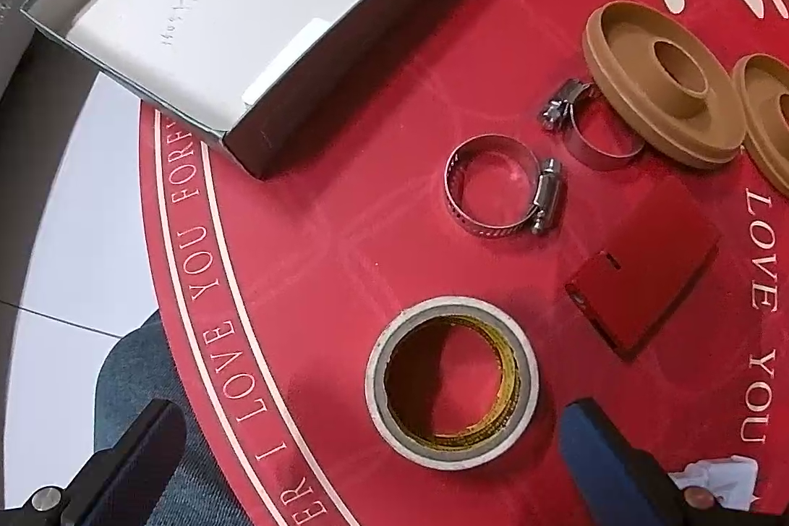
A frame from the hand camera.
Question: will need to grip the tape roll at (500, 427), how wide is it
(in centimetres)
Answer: Approx. 4.8 centimetres

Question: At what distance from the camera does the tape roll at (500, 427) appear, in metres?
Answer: Approx. 0.116 metres

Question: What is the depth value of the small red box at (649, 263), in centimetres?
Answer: Approx. 13.5 centimetres

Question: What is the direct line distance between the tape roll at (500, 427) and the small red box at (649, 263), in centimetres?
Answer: Approx. 8.0 centimetres

